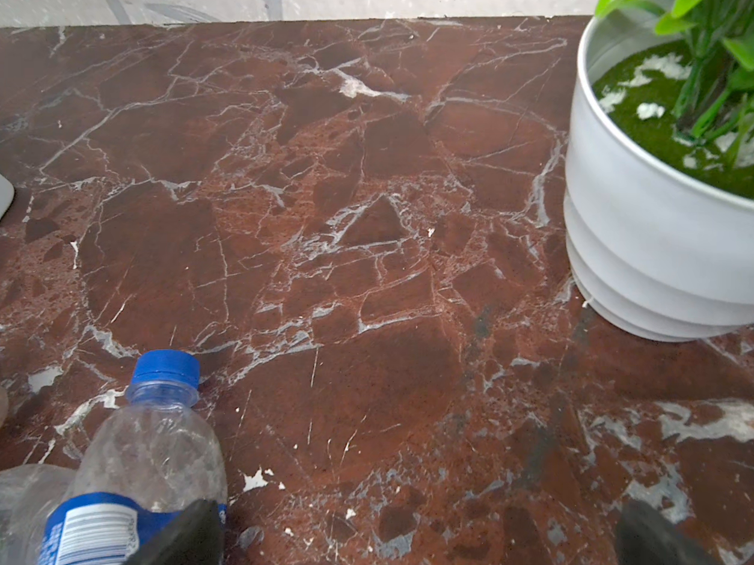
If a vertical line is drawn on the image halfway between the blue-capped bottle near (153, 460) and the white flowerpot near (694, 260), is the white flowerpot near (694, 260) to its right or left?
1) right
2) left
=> 1)
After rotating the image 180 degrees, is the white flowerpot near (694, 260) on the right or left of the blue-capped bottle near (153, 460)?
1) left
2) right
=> 1)
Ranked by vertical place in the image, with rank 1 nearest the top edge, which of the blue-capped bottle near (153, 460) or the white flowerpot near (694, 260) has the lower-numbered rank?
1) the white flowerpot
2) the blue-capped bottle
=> 1)
